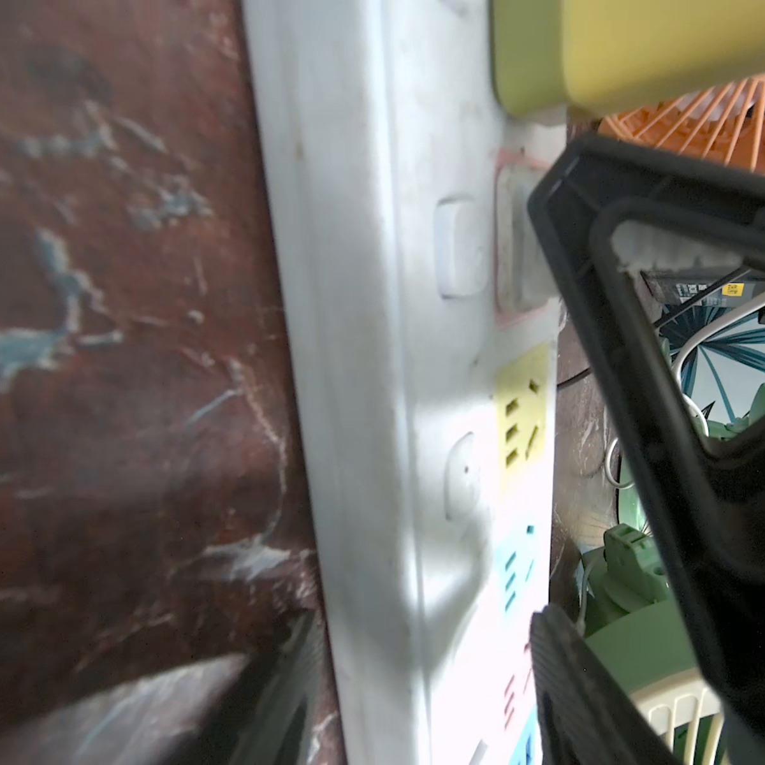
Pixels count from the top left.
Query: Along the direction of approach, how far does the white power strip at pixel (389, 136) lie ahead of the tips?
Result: 6 millimeters.
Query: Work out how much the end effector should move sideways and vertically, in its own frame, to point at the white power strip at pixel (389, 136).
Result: 5 millimeters left, 90 millimeters up.
